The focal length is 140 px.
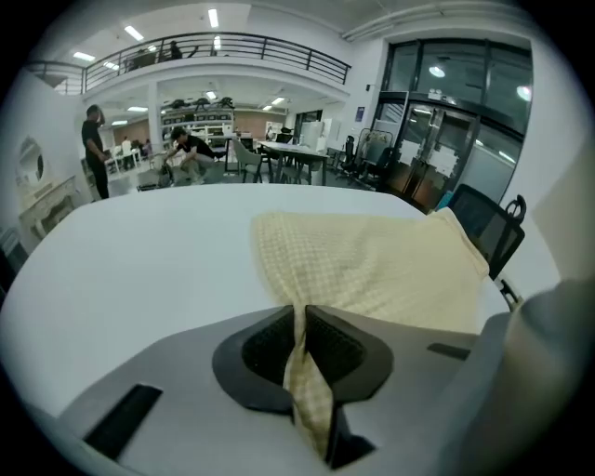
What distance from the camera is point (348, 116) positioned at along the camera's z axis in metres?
3.48

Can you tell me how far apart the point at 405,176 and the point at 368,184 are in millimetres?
1057

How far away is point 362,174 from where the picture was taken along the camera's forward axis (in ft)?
12.10

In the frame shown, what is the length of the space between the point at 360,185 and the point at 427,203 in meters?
1.79

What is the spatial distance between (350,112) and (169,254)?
17.666ft

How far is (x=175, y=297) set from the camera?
0.337ft

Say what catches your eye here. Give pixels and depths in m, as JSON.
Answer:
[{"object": "pants", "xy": [372, 266], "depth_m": 0.175}]

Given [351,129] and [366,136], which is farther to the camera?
[351,129]

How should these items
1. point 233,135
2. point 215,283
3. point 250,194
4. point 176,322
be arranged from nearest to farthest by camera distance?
point 176,322 < point 215,283 < point 250,194 < point 233,135

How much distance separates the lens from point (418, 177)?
2461 mm

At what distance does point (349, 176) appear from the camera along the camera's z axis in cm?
382.0

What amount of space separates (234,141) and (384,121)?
3966 mm

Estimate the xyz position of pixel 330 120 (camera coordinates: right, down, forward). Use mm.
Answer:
(1079, -3822, 3725)

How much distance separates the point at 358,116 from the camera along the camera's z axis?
10.374ft

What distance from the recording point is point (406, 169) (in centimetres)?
267.3

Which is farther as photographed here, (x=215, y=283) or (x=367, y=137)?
(x=367, y=137)

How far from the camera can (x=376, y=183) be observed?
3.54 metres

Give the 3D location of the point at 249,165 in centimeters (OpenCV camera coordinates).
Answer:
(-58.2, -88.6, 157.0)
